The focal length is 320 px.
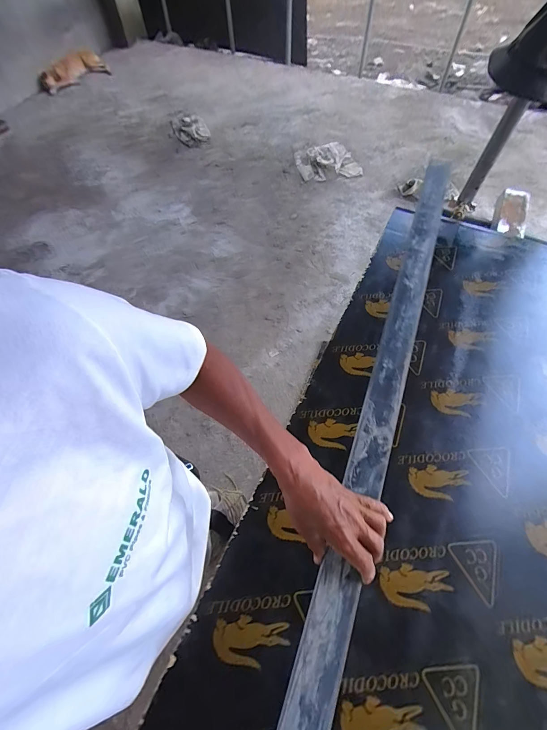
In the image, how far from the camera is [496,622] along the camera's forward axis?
0.467 metres

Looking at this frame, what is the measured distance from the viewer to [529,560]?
1.658 feet

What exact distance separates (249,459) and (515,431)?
1.032 m

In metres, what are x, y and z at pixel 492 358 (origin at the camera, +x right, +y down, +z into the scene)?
(0.474, -0.013, 0.689)

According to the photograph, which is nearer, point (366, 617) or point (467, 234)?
point (366, 617)

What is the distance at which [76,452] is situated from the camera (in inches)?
7.24

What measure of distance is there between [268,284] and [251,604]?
5.292 ft

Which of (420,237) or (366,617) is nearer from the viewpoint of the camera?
(366,617)

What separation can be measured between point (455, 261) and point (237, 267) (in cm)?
130.9

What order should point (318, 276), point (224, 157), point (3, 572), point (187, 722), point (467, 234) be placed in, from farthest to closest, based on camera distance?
point (224, 157) > point (318, 276) > point (467, 234) > point (187, 722) > point (3, 572)

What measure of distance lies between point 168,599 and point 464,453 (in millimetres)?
536

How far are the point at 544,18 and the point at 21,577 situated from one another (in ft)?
3.971

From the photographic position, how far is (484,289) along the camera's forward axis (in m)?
0.786

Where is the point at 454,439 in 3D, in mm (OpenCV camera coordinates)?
(342, 140, 603)

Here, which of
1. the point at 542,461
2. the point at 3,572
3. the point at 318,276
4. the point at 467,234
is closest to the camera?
the point at 3,572

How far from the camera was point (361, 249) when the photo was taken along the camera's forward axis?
78.39 inches

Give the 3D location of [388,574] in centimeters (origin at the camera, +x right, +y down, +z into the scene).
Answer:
(18.0, 32.7, 49.8)

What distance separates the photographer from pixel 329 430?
61.2cm

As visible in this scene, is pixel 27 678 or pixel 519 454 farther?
pixel 519 454

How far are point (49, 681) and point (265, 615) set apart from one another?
1.208ft

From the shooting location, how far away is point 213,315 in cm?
183.6

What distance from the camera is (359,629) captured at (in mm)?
467

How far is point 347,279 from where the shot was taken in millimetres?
1871
